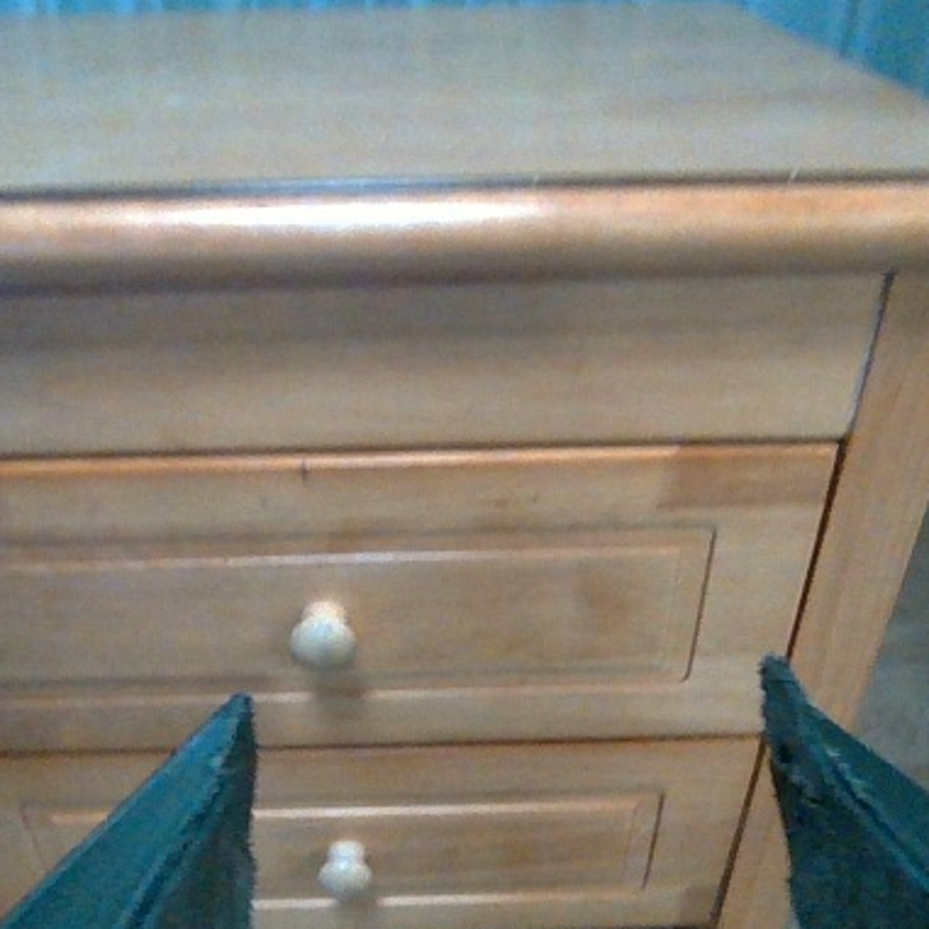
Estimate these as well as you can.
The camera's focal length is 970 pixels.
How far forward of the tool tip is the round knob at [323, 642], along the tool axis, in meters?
Looks like 0.212 meters.
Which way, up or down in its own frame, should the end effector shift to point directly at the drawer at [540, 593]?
In the gripper's own frame, pointing straight at the drawer at [540, 593] requires the gripper to move down.
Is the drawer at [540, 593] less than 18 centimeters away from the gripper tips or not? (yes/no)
no
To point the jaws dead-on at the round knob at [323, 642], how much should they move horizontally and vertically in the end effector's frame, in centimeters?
Shift 4.4 centimeters to the left and 15.7 centimeters down.
